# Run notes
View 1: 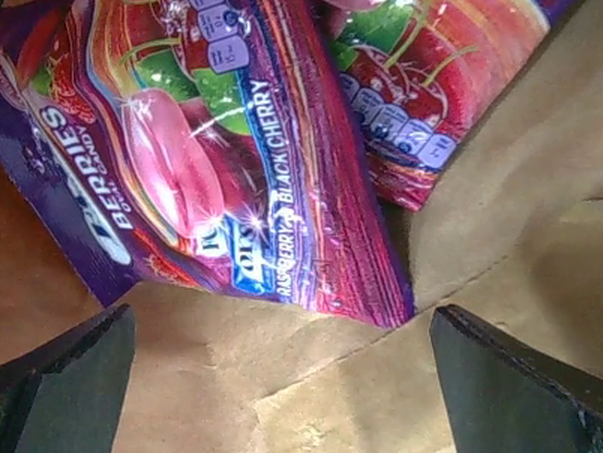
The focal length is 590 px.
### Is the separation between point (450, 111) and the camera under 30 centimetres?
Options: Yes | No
Yes

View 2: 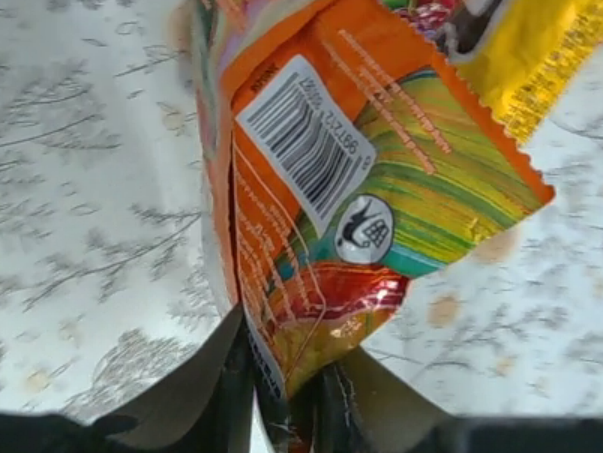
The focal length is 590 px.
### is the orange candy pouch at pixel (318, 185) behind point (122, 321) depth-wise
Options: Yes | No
No

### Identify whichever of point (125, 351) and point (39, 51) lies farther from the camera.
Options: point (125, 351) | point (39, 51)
point (125, 351)

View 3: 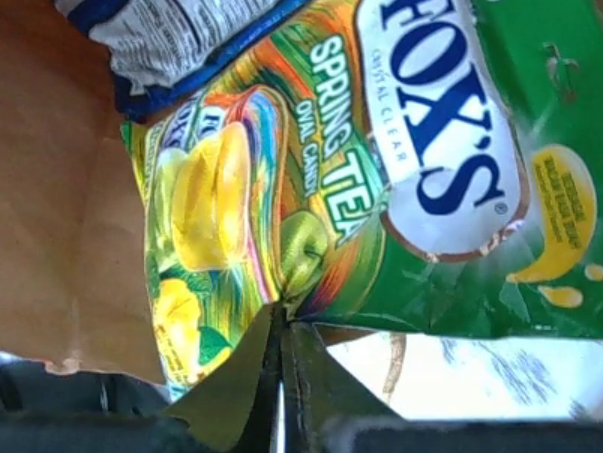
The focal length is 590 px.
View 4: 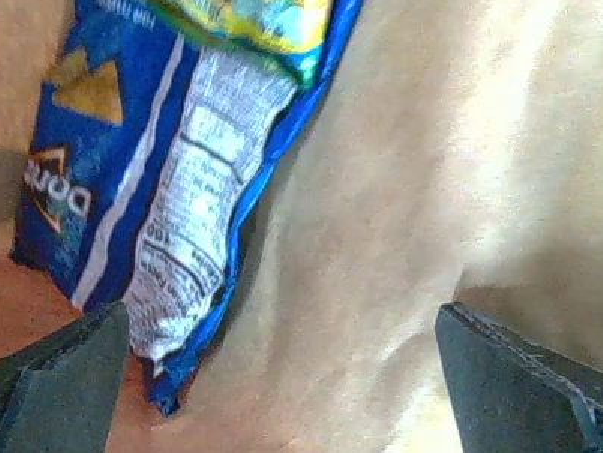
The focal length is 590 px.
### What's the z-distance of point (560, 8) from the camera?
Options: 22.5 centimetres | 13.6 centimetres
13.6 centimetres

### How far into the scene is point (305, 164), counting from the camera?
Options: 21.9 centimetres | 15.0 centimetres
21.9 centimetres

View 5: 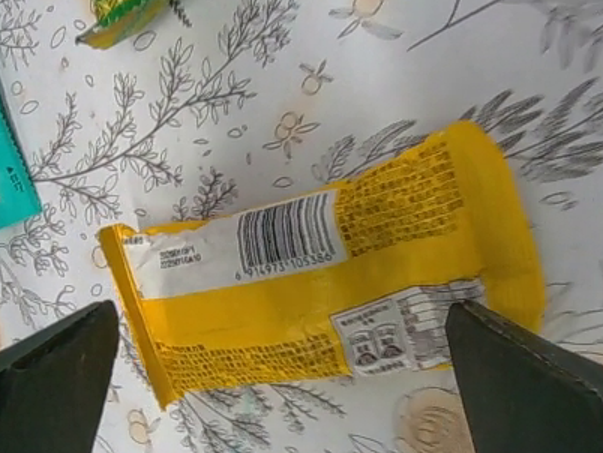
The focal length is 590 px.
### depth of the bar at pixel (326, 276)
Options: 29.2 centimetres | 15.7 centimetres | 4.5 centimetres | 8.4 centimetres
15.7 centimetres

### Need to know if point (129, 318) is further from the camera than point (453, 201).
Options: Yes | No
Yes

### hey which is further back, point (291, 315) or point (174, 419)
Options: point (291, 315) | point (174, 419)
point (174, 419)

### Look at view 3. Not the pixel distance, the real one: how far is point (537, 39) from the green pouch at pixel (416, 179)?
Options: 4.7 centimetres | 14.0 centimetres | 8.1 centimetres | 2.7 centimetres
4.7 centimetres

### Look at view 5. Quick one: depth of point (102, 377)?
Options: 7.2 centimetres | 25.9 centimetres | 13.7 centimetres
13.7 centimetres

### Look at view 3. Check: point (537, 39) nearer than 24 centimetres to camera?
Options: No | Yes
Yes

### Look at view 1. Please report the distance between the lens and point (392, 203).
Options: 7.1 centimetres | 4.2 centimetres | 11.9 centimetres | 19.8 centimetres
19.8 centimetres

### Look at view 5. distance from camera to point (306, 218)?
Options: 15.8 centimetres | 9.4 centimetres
15.8 centimetres

